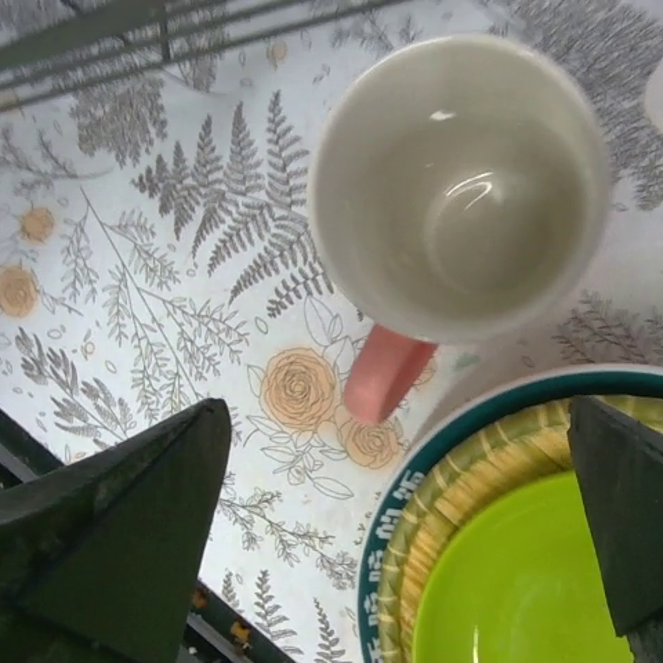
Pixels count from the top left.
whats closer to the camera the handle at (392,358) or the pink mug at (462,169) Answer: handle
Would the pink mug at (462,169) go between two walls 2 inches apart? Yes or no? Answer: no
